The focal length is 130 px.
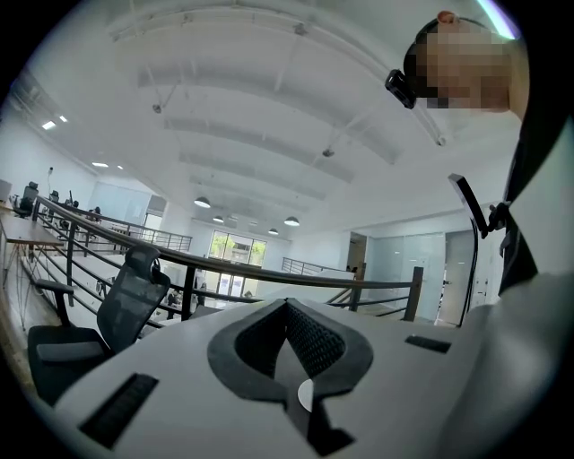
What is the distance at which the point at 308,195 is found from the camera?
5.349 m

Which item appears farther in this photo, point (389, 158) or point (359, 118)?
point (389, 158)

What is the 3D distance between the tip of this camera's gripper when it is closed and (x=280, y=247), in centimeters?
832.9

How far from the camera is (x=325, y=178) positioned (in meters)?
4.343

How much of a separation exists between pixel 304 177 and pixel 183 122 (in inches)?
162.00

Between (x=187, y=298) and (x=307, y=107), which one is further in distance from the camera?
(x=307, y=107)

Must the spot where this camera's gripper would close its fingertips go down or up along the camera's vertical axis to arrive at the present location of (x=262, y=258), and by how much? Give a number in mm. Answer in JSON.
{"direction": "down", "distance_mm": 1585}

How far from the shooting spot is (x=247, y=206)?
723.7 centimetres

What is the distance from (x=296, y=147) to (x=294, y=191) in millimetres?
1984

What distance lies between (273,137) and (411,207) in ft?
11.824

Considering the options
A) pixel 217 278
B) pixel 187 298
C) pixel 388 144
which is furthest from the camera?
pixel 217 278

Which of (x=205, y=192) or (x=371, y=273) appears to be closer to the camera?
(x=371, y=273)

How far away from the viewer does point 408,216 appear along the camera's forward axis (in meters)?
2.250

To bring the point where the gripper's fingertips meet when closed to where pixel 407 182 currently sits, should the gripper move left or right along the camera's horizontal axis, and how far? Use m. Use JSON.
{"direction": "right", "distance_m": 2.650}

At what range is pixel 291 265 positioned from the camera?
24.583 ft

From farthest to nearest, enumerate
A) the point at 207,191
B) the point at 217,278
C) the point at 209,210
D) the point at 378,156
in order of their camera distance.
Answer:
1. the point at 217,278
2. the point at 209,210
3. the point at 207,191
4. the point at 378,156

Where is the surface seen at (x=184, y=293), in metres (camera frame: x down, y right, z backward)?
(0.424, -0.703, -0.748)

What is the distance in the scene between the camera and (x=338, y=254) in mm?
4517

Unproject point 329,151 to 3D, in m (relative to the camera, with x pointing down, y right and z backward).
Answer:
(-1.402, 0.741, -2.121)

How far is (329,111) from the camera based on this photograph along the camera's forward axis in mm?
2017

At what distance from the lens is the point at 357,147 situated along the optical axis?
2.707m

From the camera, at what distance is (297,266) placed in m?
7.067

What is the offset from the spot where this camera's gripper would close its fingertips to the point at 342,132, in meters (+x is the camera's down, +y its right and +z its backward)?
(-2.023, 1.075, -2.108)

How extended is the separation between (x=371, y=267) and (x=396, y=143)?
442.0 cm

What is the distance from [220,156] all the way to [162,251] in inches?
178.79

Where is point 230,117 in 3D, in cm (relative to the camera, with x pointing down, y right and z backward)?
(-272.6, -134.5, -253.6)

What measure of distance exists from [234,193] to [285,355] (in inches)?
250.63
